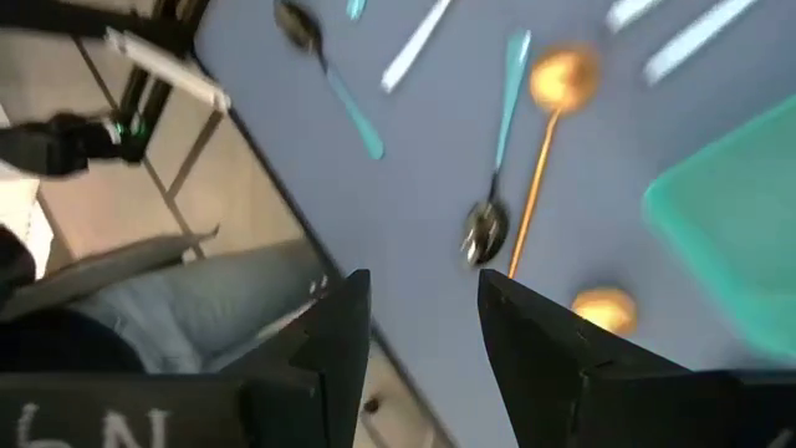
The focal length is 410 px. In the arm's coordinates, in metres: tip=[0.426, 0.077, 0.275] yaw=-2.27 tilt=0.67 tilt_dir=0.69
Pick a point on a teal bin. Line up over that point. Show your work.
Teal bin: pixel (719, 200)
Spot straight below the gripper: (619, 179)
Gap right in the image ≈ 0.065 m
Gap up in the image ≈ -0.011 m
Image right, in the arm's axes = (cos(yaw), sin(yaw)) = (cos(-2.27), sin(-2.27)) = (-0.644, -0.765)
Image up, in the arm's axes = (-sin(yaw), cos(yaw)) = (0.765, -0.644)
Move = gap right × image right + gap up × image up = 0.065 × (-0.644, -0.765) + (-0.011) × (0.765, -0.644) = (-0.050, -0.043) m
Goal = tip + move = (0.426, 0.077) + (-0.050, -0.043) = (0.376, 0.034) m
Length of the move = √((-0.050)² + (-0.043)²) = 0.066 m
Lined up before moving (within 0.02 m)? 0.066 ≥ 0.02, so no
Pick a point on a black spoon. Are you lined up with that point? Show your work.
Black spoon: pixel (300, 25)
Spot straight below the gripper: (619, 179)
Gap right in the image ≈ -0.309 m
Gap up in the image ≈ 0.139 m
Image right, in the arm's axes = (cos(yaw), sin(yaw)) = (cos(-2.27), sin(-2.27)) = (-0.644, -0.765)
Image up, in the arm's axes = (-sin(yaw), cos(yaw)) = (0.765, -0.644)
Move = gap right × image right + gap up × image up = -0.309 × (-0.644, -0.765) + 0.139 × (0.765, -0.644) = (0.305, 0.147) m
Goal = tip + move = (0.426, 0.077) + (0.305, 0.147) = (0.731, 0.224) m
Length of the move = √(0.305² + 0.147²) = 0.339 m
Lined up (within 0.02 m)? 0.339 ≥ 0.02, so no
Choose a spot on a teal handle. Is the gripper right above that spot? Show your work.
Teal handle: pixel (374, 144)
Spot straight below the gripper: (619, 179)
Gap right in the image ≈ -0.232 m
Gap up in the image ≈ 0.017 m
Image right, in the arm's axes = (cos(yaw), sin(yaw)) = (cos(-2.27), sin(-2.27)) = (-0.644, -0.765)
Image up, in the arm's axes = (-sin(yaw), cos(yaw)) = (0.765, -0.644)
Move = gap right × image right + gap up × image up = -0.232 × (-0.644, -0.765) + 0.017 × (0.765, -0.644) = (0.162, 0.167) m
Goal = tip + move = (0.426, 0.077) + (0.162, 0.167) = (0.588, 0.244) m
Length of the move = √(0.162² + 0.167²) = 0.233 m
Lined up (within 0.02 m)? 0.233 ≥ 0.02, so no
